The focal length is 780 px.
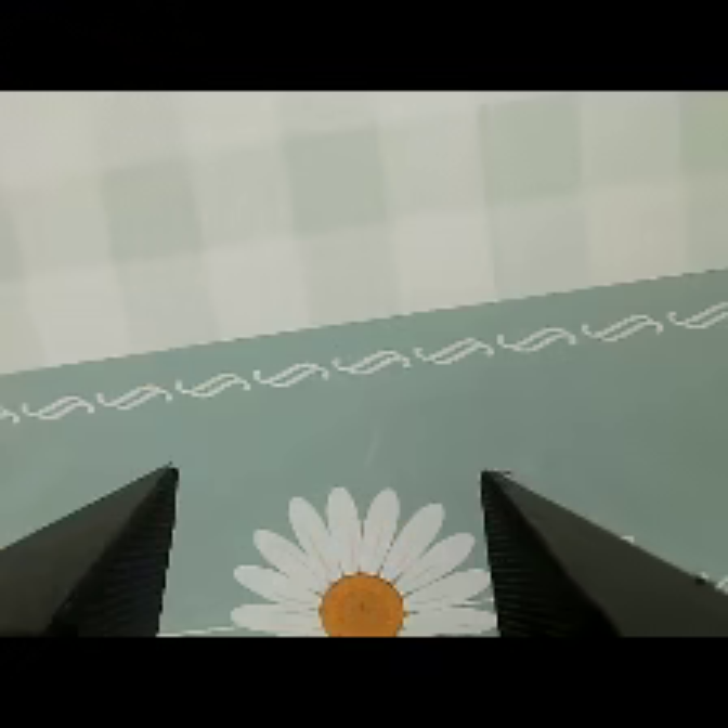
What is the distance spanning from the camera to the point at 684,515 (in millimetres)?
340

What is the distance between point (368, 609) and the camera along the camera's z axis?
0.354m

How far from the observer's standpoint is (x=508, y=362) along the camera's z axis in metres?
0.332

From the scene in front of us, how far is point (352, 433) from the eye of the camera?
34.0cm

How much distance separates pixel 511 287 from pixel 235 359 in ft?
0.397

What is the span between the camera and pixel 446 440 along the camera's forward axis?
0.339 metres

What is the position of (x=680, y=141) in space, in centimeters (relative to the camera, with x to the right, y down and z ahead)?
(13.7, -9.4, 31.2)

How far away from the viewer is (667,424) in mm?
333

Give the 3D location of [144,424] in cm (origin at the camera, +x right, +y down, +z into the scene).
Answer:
(-8.5, 2.1, 34.4)

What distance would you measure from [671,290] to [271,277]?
0.166 m

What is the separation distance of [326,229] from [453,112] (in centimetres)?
6.9

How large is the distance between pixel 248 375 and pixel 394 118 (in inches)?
4.83

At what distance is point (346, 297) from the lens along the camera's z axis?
330 mm

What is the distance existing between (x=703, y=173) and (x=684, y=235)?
25 millimetres

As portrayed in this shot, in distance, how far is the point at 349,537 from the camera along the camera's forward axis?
34.8 cm

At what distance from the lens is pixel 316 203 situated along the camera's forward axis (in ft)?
1.060

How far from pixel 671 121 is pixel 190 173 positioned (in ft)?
0.640

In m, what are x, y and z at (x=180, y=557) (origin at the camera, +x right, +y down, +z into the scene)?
(-0.072, 0.082, 0.354)
